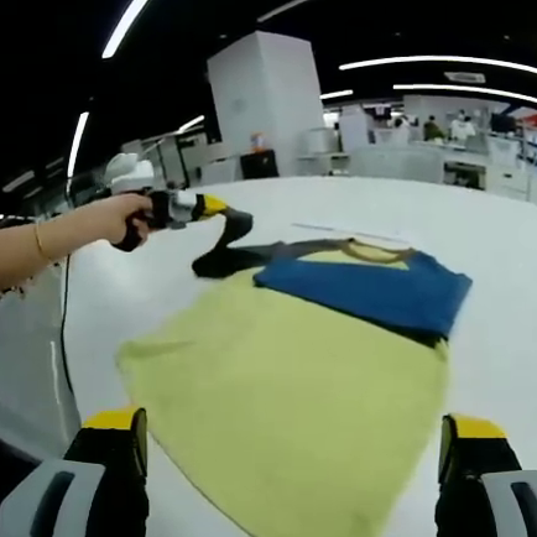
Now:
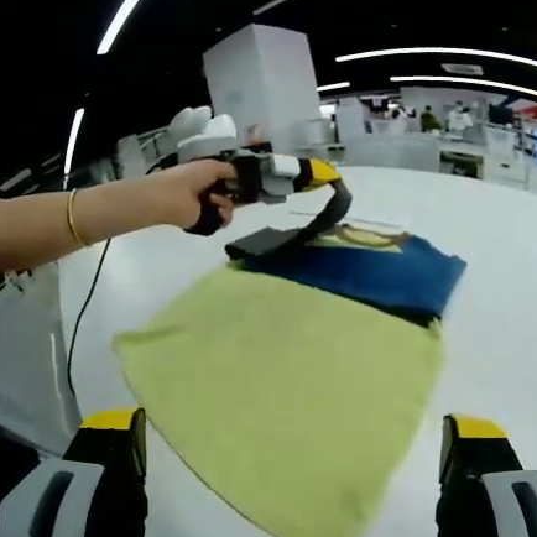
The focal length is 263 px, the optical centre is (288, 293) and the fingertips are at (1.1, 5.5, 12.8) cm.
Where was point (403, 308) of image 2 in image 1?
[409, 328]
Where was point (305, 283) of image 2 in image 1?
[309, 300]
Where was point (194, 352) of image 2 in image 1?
[198, 367]
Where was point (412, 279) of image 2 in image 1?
[418, 297]
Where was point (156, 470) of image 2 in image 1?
[158, 483]
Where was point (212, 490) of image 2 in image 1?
[216, 506]
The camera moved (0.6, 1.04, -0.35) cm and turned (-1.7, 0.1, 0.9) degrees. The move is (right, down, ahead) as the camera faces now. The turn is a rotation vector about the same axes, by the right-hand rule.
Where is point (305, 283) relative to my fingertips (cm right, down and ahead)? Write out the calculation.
In image 1: (309, 300)
Lens distortion: small
With the camera's turn undone = (309, 300) rotated by (1.7, -0.1, -0.9) degrees = (309, 292)
Shift in y = 292 - 283 = 9 px, too small to triangulate
Estimated depth ≈ 35.0 cm
Right of the camera = (x - centre x) * depth / focal length = (305 - 288) * 35.0 / 263 = 2.3 cm
Down from the camera = (y - centre y) * depth / focal length = (283 - 293) * 35.0 / 263 = -1.3 cm
Offset = (right, down, depth) - fingertips = (2.3, -1.3, 35.0) - (1.1, 5.5, 12.8) = (1.2, -6.8, 22.2) cm
Is that point where the fingertips would close? no
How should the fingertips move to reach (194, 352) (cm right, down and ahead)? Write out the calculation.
In image 1: (198, 367)
Lens distortion: small
With the camera's turn undone = (198, 367) rotated by (1.7, -0.1, -0.9) degrees = (199, 360)
Shift in y = 360 - 352 = 8 px, too small to triangulate
Estimated depth ≈ 27.8 cm
Right of the camera ≈ -10.5 cm
Down from the camera ≈ 6.5 cm
Offset = (right, down, depth) - fingertips = (-10.5, 6.5, 27.8) - (1.1, 5.5, 12.8) = (-11.6, 1.0, 15.0) cm
Is that point where the fingertips would close? no
